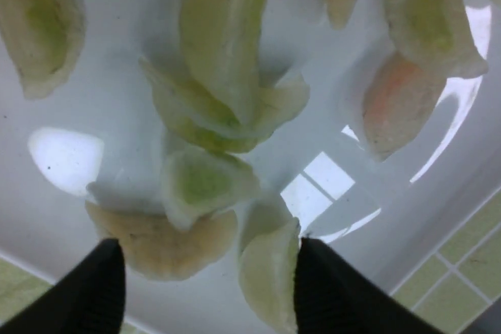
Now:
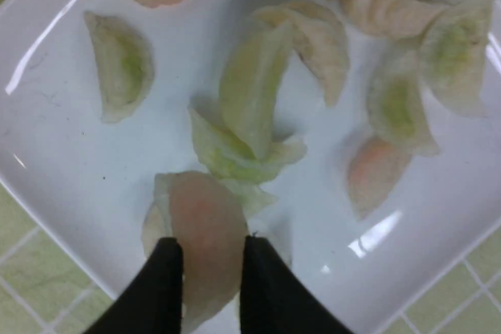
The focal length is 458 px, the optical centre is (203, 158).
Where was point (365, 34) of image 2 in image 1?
out of view
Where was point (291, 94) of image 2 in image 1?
[282, 16]
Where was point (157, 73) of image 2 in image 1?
[89, 18]
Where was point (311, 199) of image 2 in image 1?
[319, 145]
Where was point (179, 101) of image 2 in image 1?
[128, 53]
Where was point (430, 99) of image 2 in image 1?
out of view
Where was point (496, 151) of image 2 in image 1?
out of view
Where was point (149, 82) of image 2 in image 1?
[79, 34]
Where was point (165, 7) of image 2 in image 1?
out of view
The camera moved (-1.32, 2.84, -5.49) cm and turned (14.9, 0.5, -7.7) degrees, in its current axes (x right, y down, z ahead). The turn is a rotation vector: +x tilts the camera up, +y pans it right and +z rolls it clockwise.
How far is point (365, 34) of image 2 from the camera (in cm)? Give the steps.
Same point in image 1: out of view, so can't triangulate
Estimated depth ≈ 22.3 cm
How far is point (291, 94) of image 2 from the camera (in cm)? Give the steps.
Same point in image 1: (282, 16)
Lens distortion: small
With the camera's turn undone = (282, 16) rotated by (-14.9, -0.5, 7.7) degrees = (284, 150)
Disparity in y = 150 - 94 = 56 px
Pixels from centre = 150 - 158 = -8 px
Depth = (focal length * move down - pixels from centre * move ahead) / disparity = (458 * 2.84 - (-8) * (-5.49)) / 56 = (1300.72 - 43.92) / 56 = 1256.8 / 56 = 22.4 cm
